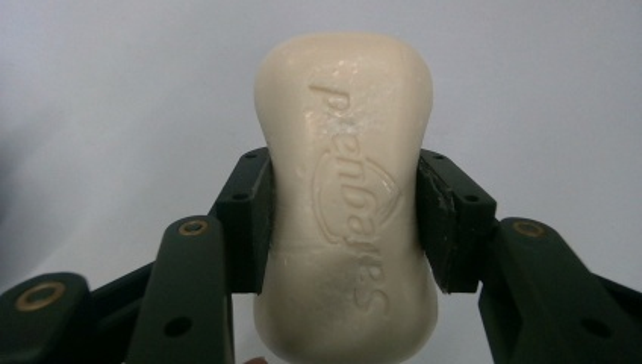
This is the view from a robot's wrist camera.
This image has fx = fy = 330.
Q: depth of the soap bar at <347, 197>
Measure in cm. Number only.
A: 8.9
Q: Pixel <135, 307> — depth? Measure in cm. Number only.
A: 6.7
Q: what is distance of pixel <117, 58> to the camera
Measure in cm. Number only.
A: 18.3
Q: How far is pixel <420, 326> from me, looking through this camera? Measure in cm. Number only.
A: 9.1
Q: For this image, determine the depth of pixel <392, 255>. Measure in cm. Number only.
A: 9.0
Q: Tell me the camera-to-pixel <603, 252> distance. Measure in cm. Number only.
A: 17.5
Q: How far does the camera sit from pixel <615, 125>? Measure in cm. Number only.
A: 18.8
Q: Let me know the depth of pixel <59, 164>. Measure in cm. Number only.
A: 17.1
